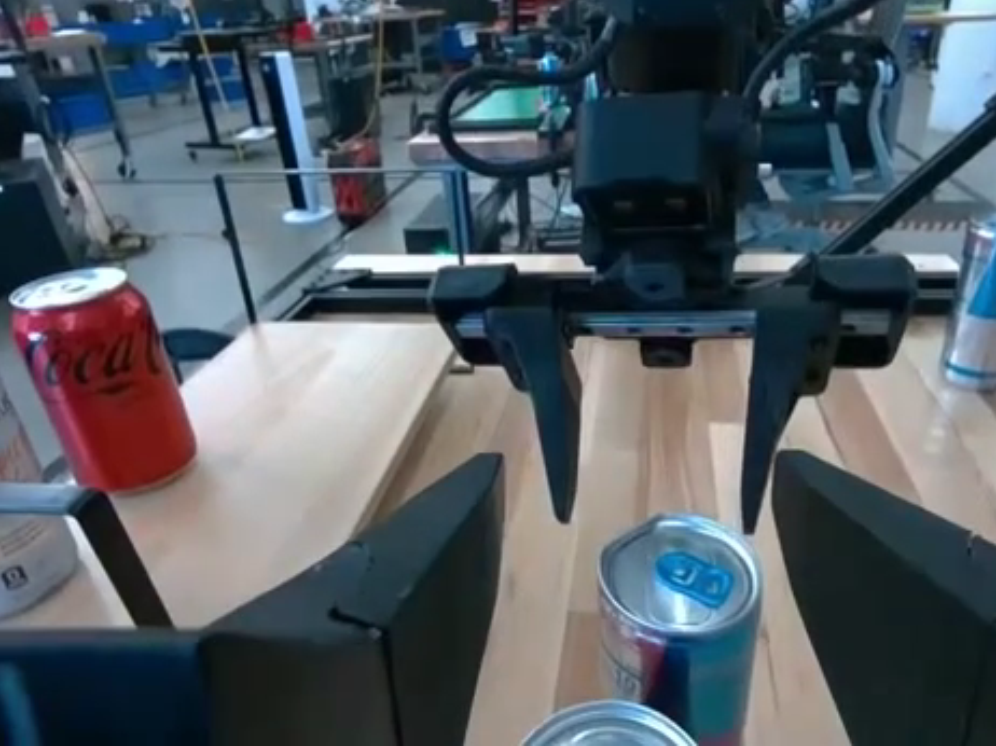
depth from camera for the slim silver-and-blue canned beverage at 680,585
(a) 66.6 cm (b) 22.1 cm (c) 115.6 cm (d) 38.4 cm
b
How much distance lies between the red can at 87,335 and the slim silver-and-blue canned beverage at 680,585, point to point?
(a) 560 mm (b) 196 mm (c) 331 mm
c
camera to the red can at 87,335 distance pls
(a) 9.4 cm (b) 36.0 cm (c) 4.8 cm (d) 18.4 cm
b
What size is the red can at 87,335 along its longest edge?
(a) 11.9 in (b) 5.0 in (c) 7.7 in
b
